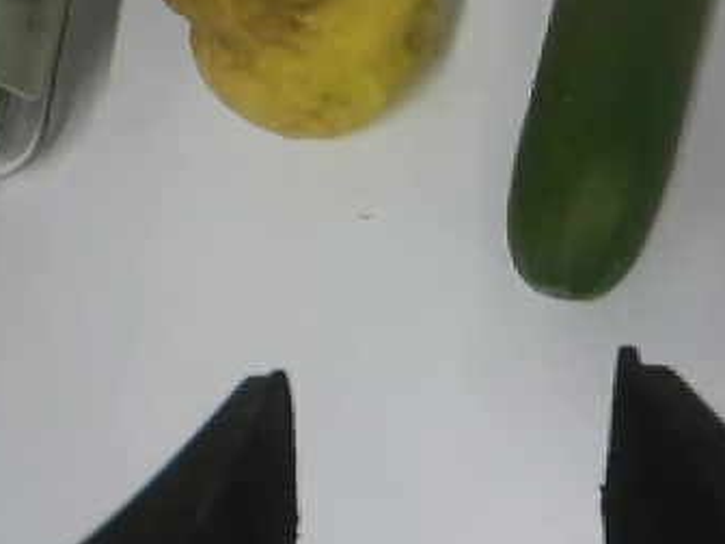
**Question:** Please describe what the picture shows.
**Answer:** The picture shows a white surface with part of a long green vegetable, a mottled yellow item and the edge of a metallic object, with two dark gripper fingers at the bottom.

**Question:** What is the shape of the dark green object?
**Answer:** It is elongated with a rounded end.

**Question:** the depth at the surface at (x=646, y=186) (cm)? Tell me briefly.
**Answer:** Roughly 27.5 cm.

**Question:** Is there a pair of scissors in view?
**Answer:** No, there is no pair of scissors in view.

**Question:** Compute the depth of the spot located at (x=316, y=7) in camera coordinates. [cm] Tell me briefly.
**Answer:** 28.0 cm or so.

